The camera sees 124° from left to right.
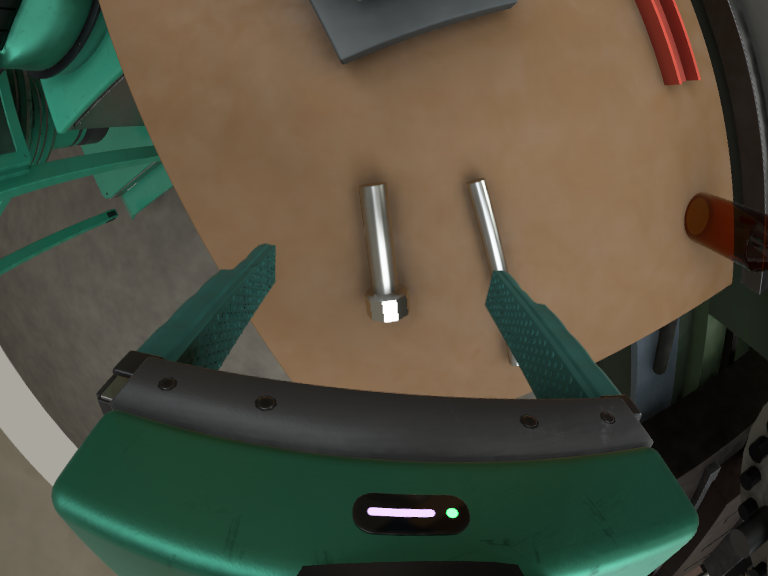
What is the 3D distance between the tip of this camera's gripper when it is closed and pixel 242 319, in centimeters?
8.7

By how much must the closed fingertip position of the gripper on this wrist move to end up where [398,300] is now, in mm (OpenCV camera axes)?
(11, 17, 66)

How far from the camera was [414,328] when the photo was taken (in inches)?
12.69

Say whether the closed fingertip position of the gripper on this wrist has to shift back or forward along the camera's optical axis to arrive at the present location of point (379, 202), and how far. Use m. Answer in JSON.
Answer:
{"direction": "forward", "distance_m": 0.047}

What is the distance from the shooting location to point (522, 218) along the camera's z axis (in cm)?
28.1

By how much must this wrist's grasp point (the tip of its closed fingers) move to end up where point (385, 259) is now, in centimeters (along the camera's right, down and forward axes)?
(0.1, -1.5, 6.5)

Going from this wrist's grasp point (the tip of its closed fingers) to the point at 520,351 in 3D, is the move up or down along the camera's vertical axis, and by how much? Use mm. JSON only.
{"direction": "down", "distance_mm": 37}

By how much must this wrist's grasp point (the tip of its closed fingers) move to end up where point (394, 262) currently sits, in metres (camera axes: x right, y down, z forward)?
(0.008, -0.013, 0.072)

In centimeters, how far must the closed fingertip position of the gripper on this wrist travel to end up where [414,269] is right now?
9.5

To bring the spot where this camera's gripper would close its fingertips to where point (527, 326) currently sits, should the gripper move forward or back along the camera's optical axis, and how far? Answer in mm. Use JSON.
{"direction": "back", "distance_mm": 55}

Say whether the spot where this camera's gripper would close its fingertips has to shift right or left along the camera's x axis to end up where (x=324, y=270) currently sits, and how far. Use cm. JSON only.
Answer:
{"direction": "left", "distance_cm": 5.0}

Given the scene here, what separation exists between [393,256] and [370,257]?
1.8 centimetres

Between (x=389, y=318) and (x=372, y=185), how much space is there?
103mm

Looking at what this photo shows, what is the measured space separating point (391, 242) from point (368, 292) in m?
0.047

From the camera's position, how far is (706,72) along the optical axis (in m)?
0.211

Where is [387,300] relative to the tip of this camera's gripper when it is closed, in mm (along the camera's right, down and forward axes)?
(3, 17, 65)

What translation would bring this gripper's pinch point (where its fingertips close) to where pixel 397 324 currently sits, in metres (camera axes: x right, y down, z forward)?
(0.012, 0.040, 0.112)

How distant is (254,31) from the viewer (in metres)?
0.216

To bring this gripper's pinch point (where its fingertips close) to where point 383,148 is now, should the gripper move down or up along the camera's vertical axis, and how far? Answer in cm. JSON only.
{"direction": "up", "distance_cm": 10.0}

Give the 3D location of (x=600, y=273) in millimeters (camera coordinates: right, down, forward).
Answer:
(210, -14, 302)
